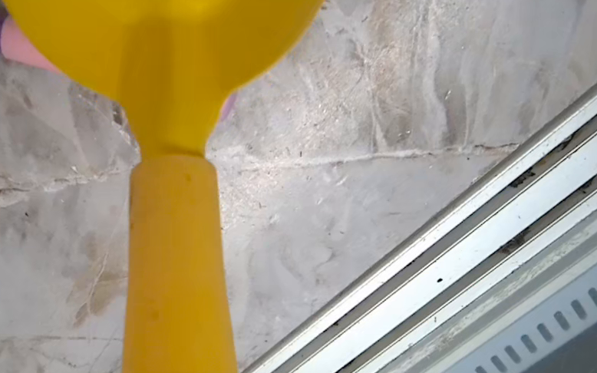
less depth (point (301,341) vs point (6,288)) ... Point (6,288).
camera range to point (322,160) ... 10.9 inches.
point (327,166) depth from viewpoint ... 10.9 inches.
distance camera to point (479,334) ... 13.5 inches.
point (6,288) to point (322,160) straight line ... 7.2 inches.
